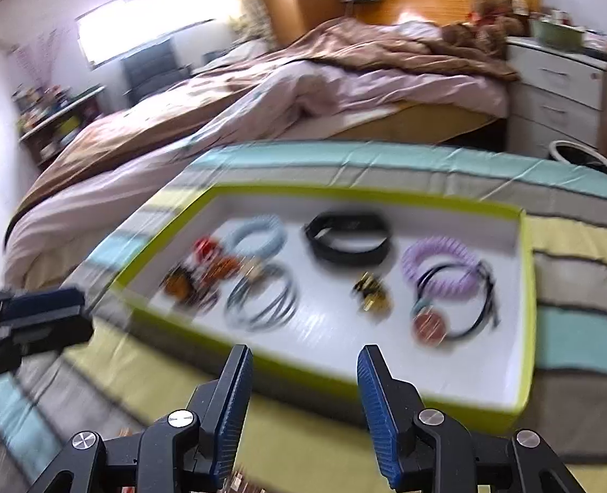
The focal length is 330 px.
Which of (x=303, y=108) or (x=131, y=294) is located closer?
(x=131, y=294)

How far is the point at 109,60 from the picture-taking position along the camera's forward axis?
7.000 ft

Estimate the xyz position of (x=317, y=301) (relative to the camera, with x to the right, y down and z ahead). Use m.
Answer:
(0.009, 0.036, 0.217)

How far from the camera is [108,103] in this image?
2.217 meters

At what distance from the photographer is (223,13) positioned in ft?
7.777

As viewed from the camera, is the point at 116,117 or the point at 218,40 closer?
the point at 116,117

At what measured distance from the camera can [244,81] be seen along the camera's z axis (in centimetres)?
131.6

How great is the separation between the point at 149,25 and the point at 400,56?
2381 mm

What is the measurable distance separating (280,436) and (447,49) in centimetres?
137.9

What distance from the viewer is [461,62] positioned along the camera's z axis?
938 mm

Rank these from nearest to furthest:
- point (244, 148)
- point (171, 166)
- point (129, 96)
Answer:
point (244, 148), point (171, 166), point (129, 96)

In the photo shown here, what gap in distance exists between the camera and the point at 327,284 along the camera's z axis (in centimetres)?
22.8

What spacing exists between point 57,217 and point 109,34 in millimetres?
2523

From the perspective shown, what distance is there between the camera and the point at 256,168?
0.404m

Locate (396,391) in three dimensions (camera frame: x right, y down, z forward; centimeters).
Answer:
(2.7, 4.1, 8.6)

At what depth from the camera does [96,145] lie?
0.940 metres

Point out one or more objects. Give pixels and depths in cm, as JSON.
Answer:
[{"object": "lime-green tray", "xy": [528, 287], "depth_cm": 15.2}]

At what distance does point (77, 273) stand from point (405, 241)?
1.128ft
